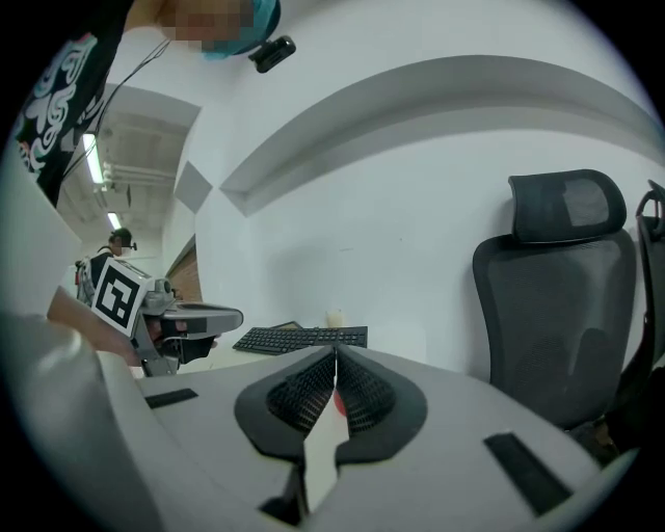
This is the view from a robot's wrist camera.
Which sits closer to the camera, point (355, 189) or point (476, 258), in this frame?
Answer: Point (476, 258).
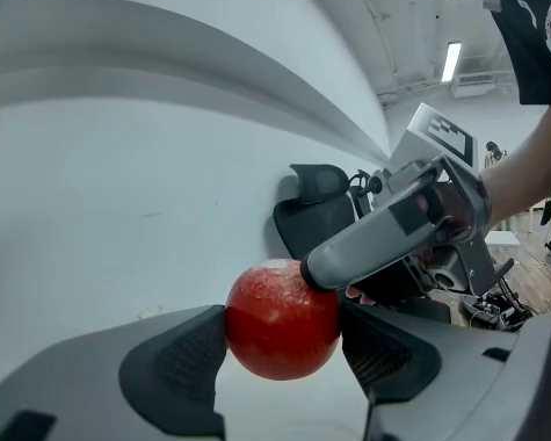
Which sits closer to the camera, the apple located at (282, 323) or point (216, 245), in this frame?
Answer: The apple located at (282, 323).
